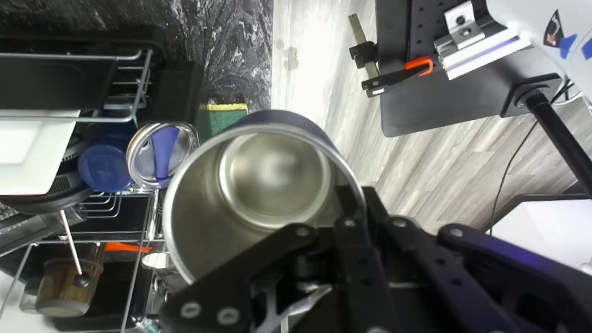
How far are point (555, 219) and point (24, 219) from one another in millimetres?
3005

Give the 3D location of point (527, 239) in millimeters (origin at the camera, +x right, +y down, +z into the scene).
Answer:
(1692, 521, 2485)

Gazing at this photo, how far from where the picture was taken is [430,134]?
1.969m

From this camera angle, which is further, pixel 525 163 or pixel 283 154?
pixel 525 163

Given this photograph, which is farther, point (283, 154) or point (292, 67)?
point (292, 67)

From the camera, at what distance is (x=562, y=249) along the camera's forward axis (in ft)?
7.546

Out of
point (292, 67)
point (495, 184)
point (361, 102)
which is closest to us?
point (292, 67)

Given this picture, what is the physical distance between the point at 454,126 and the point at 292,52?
1.047 metres

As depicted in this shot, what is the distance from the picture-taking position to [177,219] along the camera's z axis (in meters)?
0.159

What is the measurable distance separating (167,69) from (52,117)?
0.132 m

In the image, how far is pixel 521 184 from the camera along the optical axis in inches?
98.12

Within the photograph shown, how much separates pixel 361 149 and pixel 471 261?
195.8cm

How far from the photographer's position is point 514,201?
2644 millimetres

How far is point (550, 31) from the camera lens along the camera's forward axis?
32.8 cm

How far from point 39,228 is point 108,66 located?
270 mm

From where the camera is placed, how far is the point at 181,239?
16.1 cm

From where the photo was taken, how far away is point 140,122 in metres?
0.356

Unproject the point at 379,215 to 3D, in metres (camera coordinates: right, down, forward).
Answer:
(0.034, 0.019, 0.138)

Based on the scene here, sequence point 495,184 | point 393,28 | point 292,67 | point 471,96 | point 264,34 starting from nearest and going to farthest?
point 264,34
point 393,28
point 471,96
point 292,67
point 495,184

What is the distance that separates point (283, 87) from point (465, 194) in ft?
5.673

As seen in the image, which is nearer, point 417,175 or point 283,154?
point 283,154

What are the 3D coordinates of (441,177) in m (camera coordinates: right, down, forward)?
(1.001, 0.064, 2.340)

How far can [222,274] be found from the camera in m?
0.098
